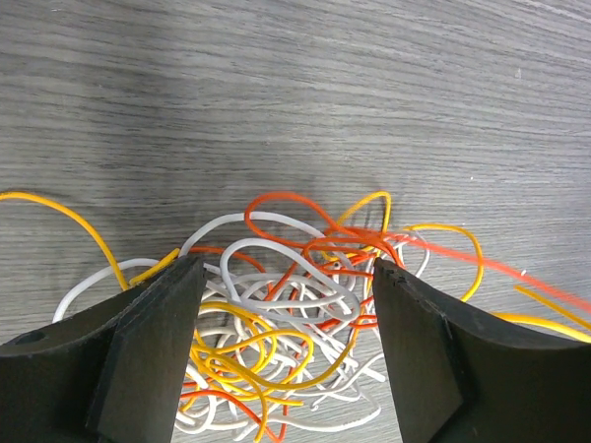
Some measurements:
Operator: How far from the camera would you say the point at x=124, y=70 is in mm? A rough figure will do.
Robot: 118 millimeters
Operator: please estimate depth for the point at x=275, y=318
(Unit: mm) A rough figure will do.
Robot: 147 millimeters
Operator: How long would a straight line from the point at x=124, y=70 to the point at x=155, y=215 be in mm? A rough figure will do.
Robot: 49 millimeters
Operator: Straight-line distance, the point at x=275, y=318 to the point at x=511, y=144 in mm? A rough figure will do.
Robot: 149 millimeters
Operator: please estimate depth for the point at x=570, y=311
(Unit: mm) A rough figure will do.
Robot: 293 millimeters
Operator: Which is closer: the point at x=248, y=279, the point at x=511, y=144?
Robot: the point at x=248, y=279
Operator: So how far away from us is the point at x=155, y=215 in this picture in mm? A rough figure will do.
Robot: 140 millimeters
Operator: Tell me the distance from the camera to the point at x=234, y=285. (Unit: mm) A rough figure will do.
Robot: 152 millimeters
